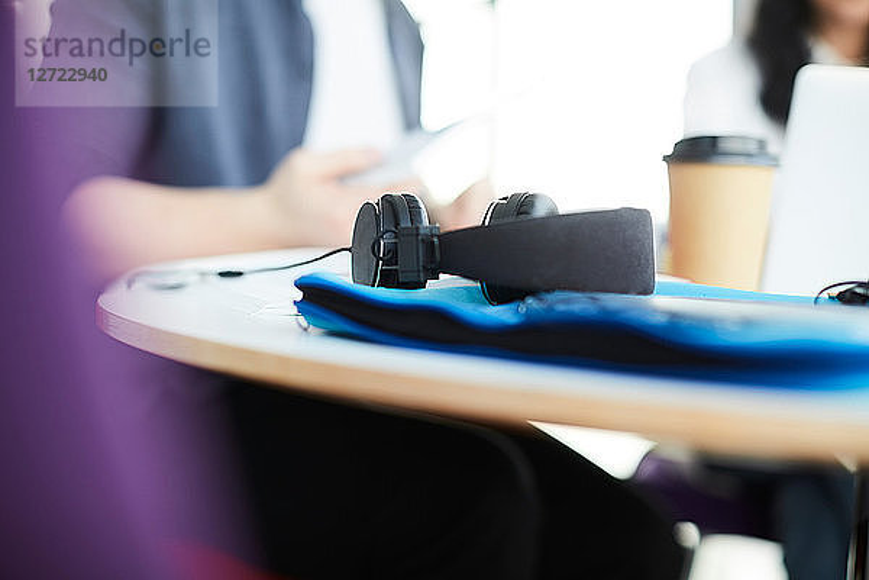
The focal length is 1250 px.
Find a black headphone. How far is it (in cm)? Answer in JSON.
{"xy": [504, 248], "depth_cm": 65.1}
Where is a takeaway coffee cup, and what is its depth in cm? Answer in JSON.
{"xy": [720, 209], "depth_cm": 97.9}
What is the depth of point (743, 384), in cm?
53.5
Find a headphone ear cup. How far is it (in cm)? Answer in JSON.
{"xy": [507, 215], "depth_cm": 72.5}
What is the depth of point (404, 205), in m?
0.727
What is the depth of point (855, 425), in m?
0.502
